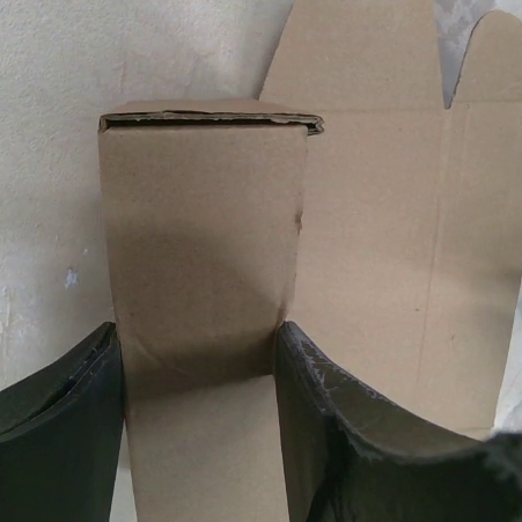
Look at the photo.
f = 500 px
Operator: Measure the gap from the fingertips to the cardboard seen at <392, 255>.
Robot: Approximately 15.8 cm.
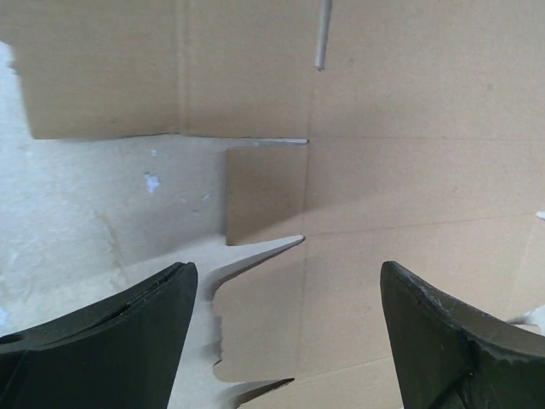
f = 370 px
Operator: Measure the gap from the fingertips to the cardboard seen at <442, 106>.
Robot: Approximately 11.5 cm.
